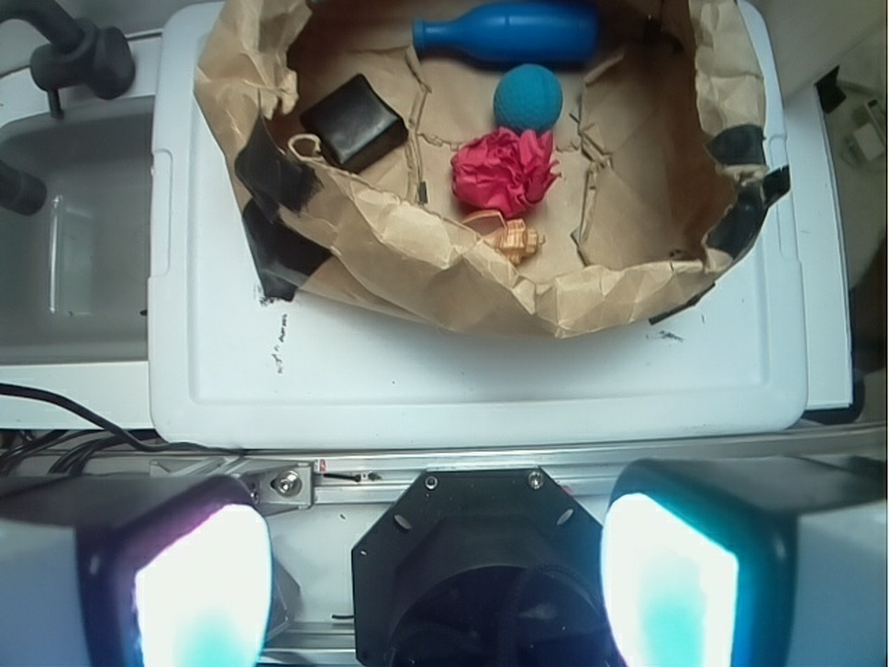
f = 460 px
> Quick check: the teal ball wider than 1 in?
Yep
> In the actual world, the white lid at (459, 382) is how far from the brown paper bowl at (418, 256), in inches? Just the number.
4.5
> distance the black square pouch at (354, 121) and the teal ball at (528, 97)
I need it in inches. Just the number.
3.9
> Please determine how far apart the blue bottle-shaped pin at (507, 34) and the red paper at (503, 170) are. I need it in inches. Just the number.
3.3
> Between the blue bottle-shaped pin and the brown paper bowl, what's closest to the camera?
brown paper bowl
